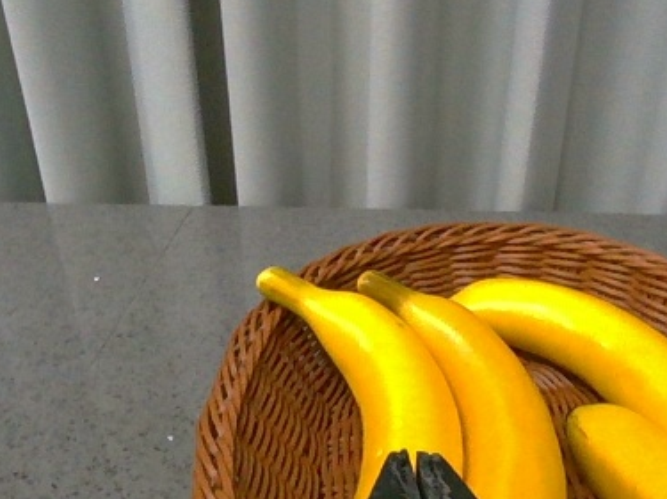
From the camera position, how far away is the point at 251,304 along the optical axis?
468mm

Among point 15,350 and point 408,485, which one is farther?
point 15,350

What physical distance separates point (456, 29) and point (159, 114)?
0.26 metres

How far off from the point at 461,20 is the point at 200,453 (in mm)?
453

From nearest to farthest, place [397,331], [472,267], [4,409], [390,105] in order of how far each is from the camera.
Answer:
[397,331] < [4,409] < [472,267] < [390,105]

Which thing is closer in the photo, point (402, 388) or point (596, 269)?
point (402, 388)

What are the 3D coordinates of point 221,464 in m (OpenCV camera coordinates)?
(-0.039, 0.075, 0.240)

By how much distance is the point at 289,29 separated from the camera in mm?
586

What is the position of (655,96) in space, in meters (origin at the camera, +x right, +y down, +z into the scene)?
(0.268, -0.126, 0.599)

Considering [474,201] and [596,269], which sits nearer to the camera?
[596,269]

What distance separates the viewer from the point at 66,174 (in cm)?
63.7

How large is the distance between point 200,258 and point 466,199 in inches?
10.08

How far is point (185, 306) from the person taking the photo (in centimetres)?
46.7

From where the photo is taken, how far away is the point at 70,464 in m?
0.33

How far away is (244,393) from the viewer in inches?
11.14

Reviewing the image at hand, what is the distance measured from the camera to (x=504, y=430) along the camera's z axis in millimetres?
276

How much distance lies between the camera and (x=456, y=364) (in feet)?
1.03

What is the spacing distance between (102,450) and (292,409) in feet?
0.33

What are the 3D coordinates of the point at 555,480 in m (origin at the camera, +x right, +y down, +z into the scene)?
(0.083, 0.087, 0.258)

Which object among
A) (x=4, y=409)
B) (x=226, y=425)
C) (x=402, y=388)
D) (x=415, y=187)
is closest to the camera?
(x=226, y=425)

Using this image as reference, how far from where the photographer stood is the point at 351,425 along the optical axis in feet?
1.11

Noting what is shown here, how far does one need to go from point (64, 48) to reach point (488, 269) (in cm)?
40.4

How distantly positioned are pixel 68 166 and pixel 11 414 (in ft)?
1.06
